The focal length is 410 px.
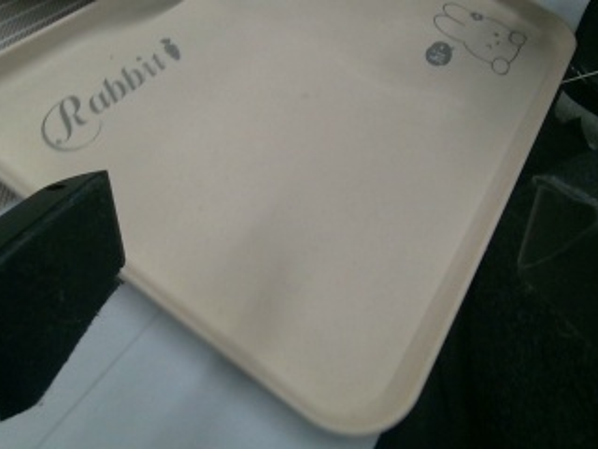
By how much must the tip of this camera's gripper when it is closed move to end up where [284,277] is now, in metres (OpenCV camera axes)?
(-0.010, 0.030, 0.085)

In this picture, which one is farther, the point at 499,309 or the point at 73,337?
the point at 499,309

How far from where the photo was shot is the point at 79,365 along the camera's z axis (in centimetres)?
16.1

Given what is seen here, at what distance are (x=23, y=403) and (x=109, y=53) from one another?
22.8 cm

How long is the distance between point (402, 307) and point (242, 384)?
0.274 feet

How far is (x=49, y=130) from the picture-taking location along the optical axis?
0.206m

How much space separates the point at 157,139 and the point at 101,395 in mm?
127

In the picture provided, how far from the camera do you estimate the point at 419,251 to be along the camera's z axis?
215mm

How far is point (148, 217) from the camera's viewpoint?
7.63 inches

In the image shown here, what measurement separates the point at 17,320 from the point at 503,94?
0.320 metres

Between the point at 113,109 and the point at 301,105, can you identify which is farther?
the point at 301,105

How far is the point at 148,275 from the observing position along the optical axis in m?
0.180

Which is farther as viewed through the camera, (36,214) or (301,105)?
(301,105)

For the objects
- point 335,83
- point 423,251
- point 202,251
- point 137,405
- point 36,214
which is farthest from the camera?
point 335,83

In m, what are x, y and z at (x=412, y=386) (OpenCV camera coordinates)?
(0.048, 0.069, 0.172)

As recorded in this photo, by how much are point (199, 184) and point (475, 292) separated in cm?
18.0

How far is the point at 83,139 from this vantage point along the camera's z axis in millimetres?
207

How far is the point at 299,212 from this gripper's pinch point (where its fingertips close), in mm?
104

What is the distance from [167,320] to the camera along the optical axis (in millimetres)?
177

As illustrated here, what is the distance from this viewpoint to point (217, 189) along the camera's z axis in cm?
20.9

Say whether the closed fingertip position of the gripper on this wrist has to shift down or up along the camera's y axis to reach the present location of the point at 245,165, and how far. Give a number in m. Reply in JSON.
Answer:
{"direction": "up", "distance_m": 0.027}

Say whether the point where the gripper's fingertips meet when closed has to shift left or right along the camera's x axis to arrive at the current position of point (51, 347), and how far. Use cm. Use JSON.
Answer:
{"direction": "left", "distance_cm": 4.5}

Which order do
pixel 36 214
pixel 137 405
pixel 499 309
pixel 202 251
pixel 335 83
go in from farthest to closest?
pixel 335 83
pixel 499 309
pixel 202 251
pixel 137 405
pixel 36 214

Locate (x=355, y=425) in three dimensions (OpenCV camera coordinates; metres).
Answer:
(0.023, 0.080, 0.161)

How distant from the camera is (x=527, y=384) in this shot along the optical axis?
0.710 feet

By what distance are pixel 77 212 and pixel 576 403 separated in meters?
0.236

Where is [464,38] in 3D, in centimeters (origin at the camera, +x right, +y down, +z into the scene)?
(12.9, -14.5, 31.7)
